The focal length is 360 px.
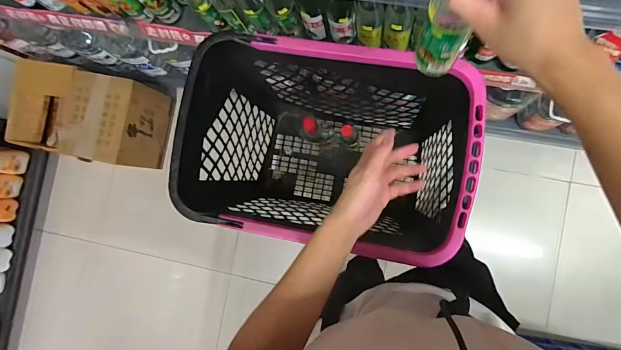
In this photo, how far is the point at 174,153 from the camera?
694mm

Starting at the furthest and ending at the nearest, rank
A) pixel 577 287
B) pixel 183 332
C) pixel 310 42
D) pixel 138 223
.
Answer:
pixel 183 332, pixel 138 223, pixel 577 287, pixel 310 42

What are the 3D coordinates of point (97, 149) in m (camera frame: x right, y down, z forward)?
(-0.678, -0.083, 1.185)

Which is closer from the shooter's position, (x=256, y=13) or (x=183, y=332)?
(x=256, y=13)

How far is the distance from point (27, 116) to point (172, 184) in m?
0.938

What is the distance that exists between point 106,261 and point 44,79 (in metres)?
0.839

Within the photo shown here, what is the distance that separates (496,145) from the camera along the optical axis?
140.5 centimetres

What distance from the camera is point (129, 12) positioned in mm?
927

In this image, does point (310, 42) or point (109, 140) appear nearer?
point (310, 42)

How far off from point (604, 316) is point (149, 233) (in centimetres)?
184.6

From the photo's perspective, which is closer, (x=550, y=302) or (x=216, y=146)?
(x=216, y=146)

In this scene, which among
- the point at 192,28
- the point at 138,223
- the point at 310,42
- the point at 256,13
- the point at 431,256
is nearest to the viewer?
the point at 431,256

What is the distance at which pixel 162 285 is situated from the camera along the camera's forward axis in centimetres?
197.9

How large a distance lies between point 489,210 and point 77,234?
172.6 centimetres

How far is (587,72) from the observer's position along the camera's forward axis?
0.280 metres

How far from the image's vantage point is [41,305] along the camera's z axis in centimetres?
152.9

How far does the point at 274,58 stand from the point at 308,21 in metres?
0.124

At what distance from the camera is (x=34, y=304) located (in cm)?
150.2

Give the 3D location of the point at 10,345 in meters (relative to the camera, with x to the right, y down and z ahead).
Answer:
(-1.134, 0.647, 1.426)

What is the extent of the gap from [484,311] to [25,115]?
4.883ft

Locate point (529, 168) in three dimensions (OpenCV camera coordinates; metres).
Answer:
(0.823, -0.025, 1.305)

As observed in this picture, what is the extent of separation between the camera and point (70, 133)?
1253mm

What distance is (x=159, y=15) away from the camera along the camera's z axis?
0.933 metres
